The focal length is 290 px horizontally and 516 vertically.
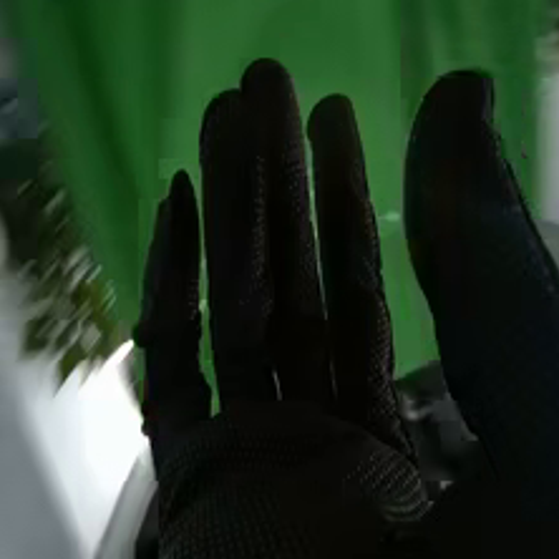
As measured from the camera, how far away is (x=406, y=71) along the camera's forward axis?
1.106m

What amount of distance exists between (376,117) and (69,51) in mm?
1182

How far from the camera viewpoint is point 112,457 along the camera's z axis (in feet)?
9.486

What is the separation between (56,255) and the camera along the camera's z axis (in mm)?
2255

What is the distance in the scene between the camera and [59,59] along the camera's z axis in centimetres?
104.9

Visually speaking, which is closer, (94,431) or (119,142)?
(119,142)

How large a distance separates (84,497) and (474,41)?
10.950ft

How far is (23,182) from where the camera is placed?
7.030 feet

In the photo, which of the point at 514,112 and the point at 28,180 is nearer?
the point at 514,112

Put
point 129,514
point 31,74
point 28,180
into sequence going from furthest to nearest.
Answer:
point 129,514
point 28,180
point 31,74

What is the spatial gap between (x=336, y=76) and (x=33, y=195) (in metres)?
2.342

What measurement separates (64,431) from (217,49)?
2.480 m

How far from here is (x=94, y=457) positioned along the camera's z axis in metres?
2.709

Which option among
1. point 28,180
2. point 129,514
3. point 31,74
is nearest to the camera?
point 31,74

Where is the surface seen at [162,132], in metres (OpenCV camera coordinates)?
(-0.469, -0.333, 1.139)

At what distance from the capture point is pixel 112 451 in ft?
9.505

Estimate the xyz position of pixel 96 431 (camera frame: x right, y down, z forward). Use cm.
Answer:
(-177.7, 83.4, 276.6)

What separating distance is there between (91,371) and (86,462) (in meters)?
0.575

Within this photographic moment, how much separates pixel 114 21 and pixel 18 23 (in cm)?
31.5

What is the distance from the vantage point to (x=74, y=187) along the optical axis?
1.141 m

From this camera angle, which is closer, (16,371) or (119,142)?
(119,142)

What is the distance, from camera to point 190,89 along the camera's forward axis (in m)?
1.108

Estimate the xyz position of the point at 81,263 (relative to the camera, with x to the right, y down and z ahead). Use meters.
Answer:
(-1.593, -0.075, 2.289)
